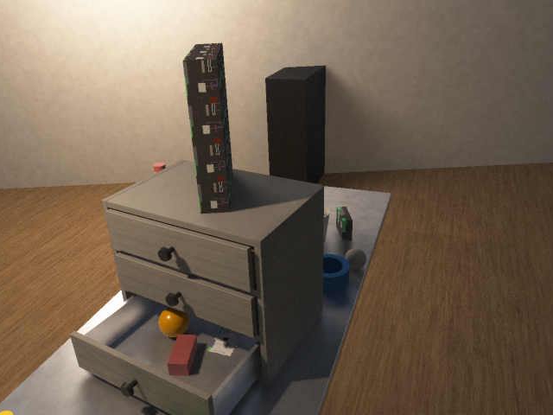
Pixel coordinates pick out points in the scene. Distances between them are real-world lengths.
### Now find how far point (538,360) is from point (222,402). No need to be exact.
178 cm

### So how far away from us is the card at (225,341) in this picture? No need to be exact.
102 cm

### How far is the box at (344,224) from me, looking through this camera? No need to be exact.
139 cm

### If you measured from the camera, would the ball at (356,258) or point (243,271) be closer?
point (243,271)

### Okay, how far behind point (135,361) does point (348,259) sit? No need to be exact.
40 cm

### Given point (538,360) and point (238,367), return the one farther from the camera.
point (538,360)

### How far does the camera sit from point (222,402)? No need to be exact.
83 cm

### Find the distance between the box at (344,224) and point (33,335). No need to be exact.
178 cm

